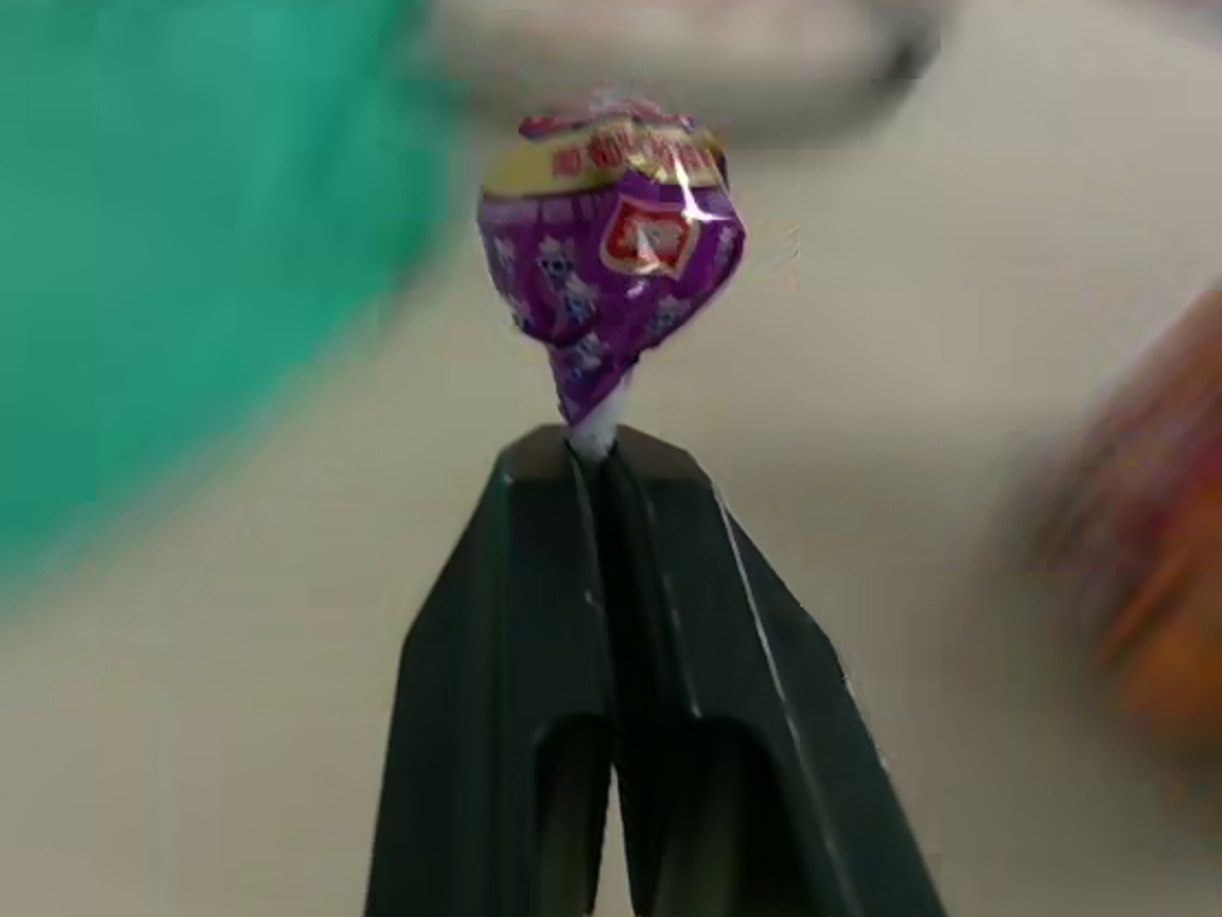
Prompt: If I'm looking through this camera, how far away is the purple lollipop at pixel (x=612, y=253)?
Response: 8.4 centimetres.

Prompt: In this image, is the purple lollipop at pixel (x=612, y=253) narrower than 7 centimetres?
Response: Yes.

